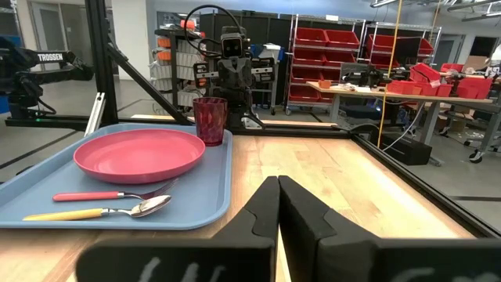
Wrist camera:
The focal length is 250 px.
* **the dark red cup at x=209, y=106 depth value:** 59.9 centimetres.
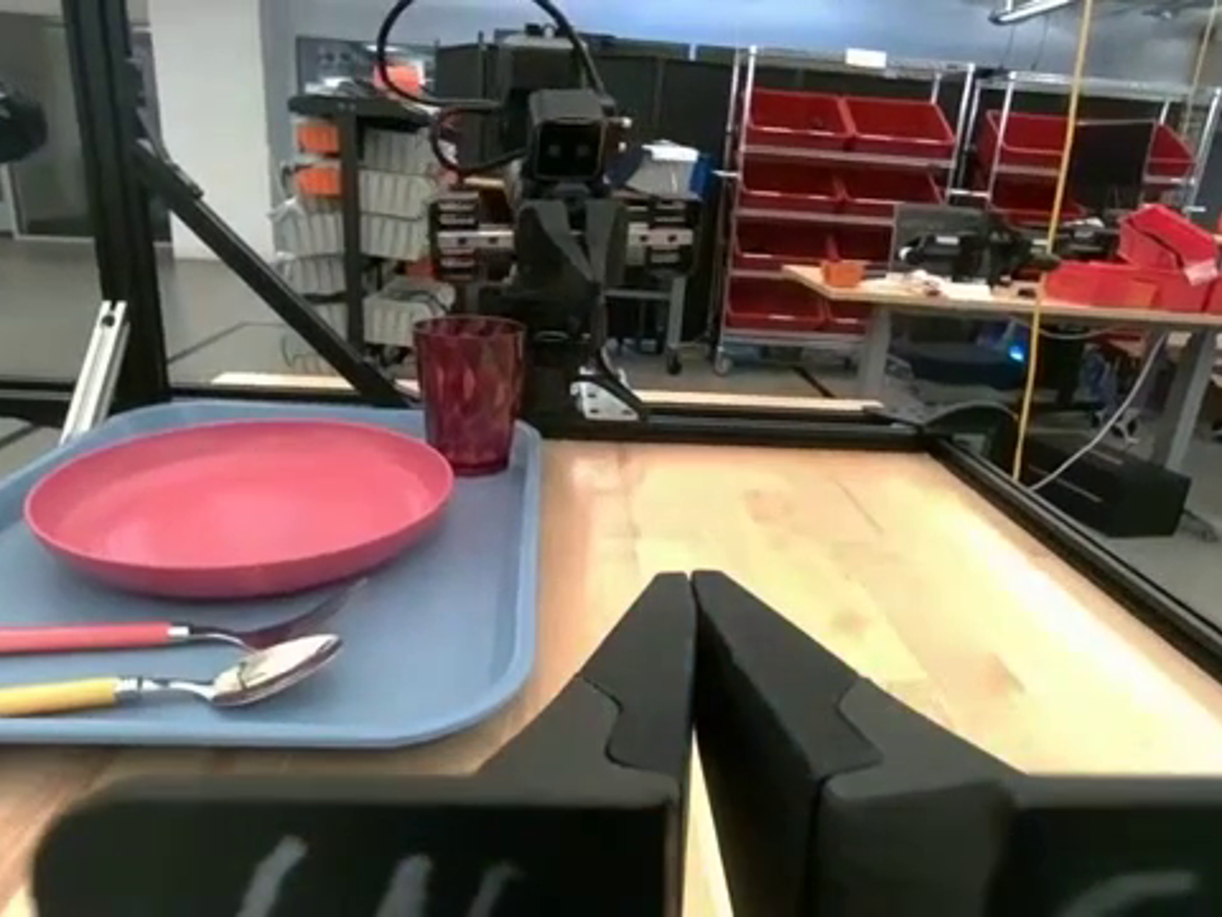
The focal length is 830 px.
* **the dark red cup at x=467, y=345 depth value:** 60.0 centimetres.
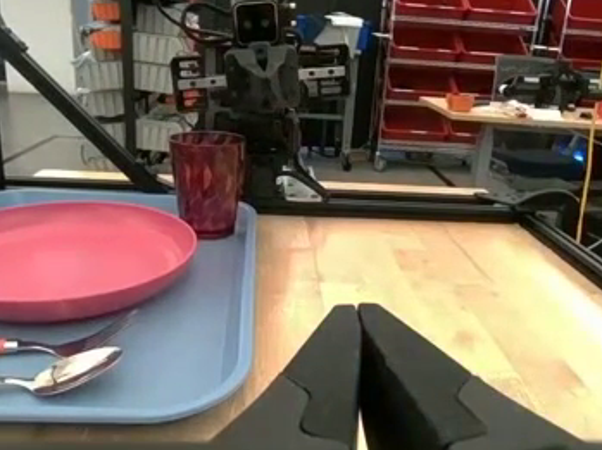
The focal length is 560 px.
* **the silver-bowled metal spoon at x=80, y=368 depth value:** 36.4 centimetres.
